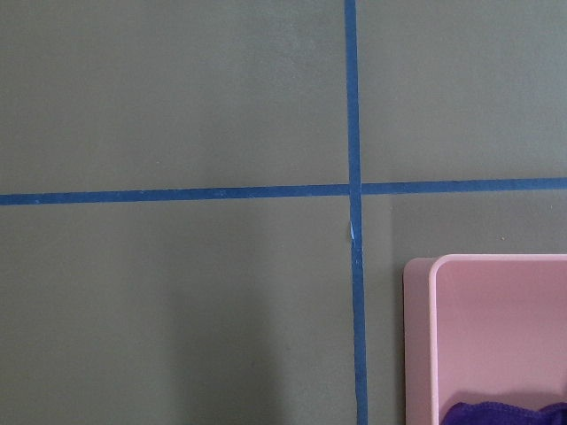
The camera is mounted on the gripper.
Prompt: What's the camera's distance to point (419, 201)?
Response: roughly 14.3 inches

Prompt: Tell me how far into the scene point (312, 330) sits, measured from the camera.
Response: roughly 14.3 inches

Prompt: Estimate depth: point (128, 46).
Response: roughly 15.0 inches

Prompt: Range to point (165, 203)?
Response: roughly 14.7 inches

